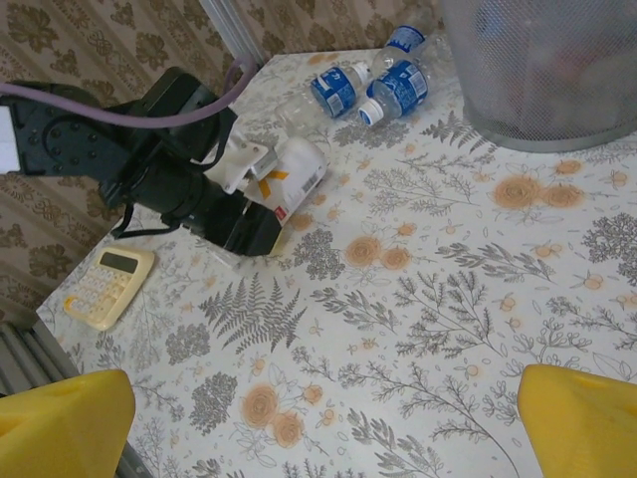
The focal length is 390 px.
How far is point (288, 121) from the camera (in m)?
0.62
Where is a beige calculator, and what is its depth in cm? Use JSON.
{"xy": [113, 279], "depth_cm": 57.2}
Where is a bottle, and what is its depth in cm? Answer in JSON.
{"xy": [332, 92], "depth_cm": 58.0}
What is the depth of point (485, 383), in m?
0.31
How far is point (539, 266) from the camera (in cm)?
34.7
